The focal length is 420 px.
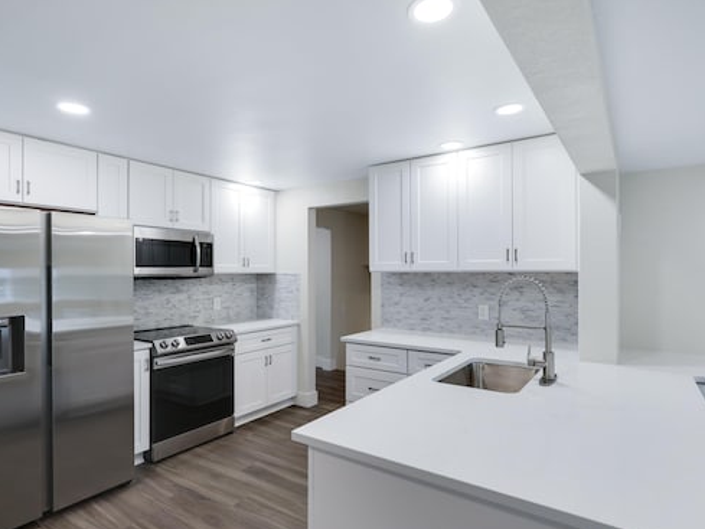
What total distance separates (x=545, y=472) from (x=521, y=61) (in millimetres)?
1117

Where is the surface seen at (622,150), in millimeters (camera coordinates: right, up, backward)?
(1651, 694, -2658)

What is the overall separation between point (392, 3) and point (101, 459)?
304 centimetres

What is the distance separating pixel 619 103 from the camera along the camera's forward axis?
1960mm

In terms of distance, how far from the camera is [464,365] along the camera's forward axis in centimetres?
239

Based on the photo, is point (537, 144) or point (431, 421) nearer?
point (431, 421)

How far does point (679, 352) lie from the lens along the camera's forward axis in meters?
2.97

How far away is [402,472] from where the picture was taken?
1150mm

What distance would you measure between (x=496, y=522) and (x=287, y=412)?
11.6 feet

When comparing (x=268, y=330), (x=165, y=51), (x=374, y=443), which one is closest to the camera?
(x=374, y=443)

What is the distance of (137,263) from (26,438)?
1.37m

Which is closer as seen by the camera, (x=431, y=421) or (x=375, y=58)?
(x=431, y=421)

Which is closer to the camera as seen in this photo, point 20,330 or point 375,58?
point 375,58

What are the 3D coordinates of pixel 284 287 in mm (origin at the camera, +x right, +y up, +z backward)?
(-770, -267, -4650)

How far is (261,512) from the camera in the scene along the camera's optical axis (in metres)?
2.47

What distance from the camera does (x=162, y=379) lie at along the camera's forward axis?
3108 mm

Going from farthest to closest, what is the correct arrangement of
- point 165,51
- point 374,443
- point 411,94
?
point 411,94
point 165,51
point 374,443

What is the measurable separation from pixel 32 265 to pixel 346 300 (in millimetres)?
4450

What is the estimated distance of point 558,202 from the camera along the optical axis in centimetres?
284

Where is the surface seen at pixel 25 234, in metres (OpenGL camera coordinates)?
(-1.89, 0.17, -2.34)

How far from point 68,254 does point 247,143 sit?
1.36m

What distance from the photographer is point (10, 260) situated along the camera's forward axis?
227cm

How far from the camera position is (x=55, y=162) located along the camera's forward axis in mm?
2830
